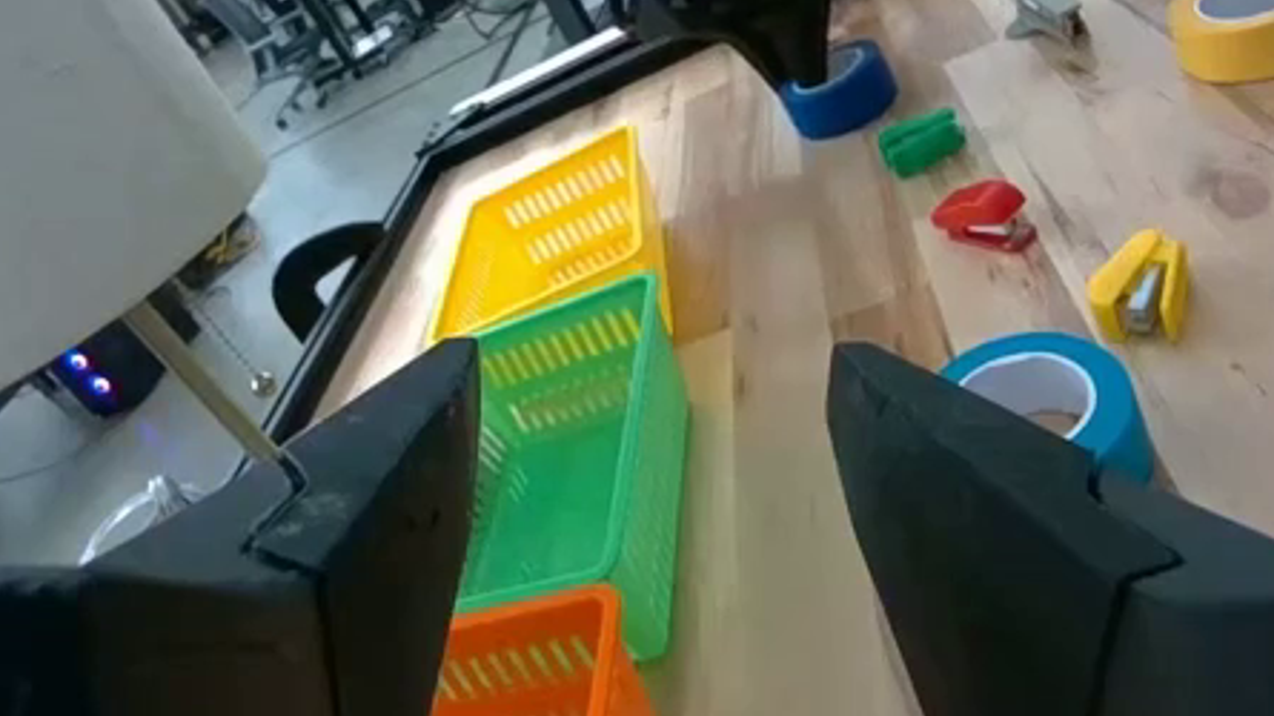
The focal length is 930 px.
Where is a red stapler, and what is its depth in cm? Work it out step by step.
Position in the image: (977, 213)
Opposite edges: (931, 216), (1020, 216)
Size in pixels = 1020 − 931 = 89 px
Actual size ≈ 3.4 cm
Depth = focal length × actual size ÷ size in pixels = 930 × 3.4 ÷ 89 = 35.5 cm
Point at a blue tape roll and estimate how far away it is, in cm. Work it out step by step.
Position in the image: (840, 104)
Opposite edges: (790, 115), (887, 67)
Size in pixels = √((887 − 790)² + (115 − 67)²) = 108 px
Actual size ≈ 5.9 cm
Depth = focal length × actual size ÷ size in pixels = 930 × 5.9 ÷ 108 = 50.8 cm
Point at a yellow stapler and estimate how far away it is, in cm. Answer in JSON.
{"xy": [1138, 287], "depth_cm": 30.3}
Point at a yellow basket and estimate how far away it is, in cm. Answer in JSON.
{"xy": [559, 233], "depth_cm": 54.9}
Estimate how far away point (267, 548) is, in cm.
6.1
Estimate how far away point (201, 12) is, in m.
4.477
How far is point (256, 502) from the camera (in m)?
0.068
